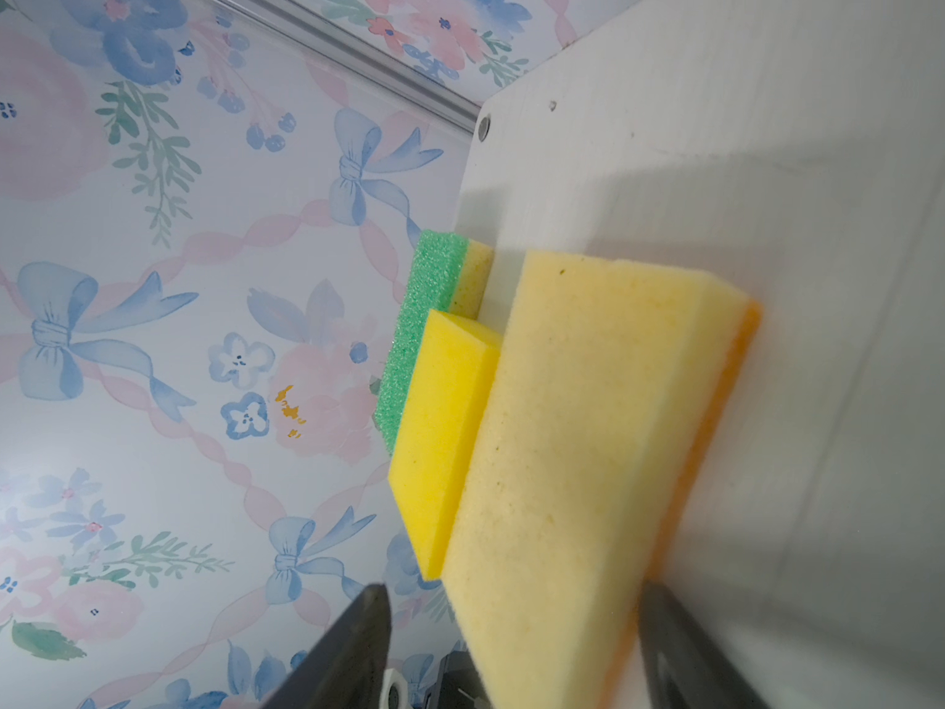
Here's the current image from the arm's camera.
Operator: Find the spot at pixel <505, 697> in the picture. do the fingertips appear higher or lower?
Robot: In the picture, the fingertips appear higher than the spot at pixel <505, 697>.
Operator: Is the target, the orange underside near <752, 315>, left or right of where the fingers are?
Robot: Going by the photo, right.
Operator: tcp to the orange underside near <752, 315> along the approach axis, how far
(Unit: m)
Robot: Roughly 0.021 m.
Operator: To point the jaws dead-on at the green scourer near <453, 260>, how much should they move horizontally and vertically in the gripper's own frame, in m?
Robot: It's 0.027 m to the left and 0.042 m up in the gripper's frame.
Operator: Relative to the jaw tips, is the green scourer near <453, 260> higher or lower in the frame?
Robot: The green scourer near <453, 260> is higher in the frame.
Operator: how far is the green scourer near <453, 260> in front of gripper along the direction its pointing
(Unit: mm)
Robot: The green scourer near <453, 260>: 140 mm.
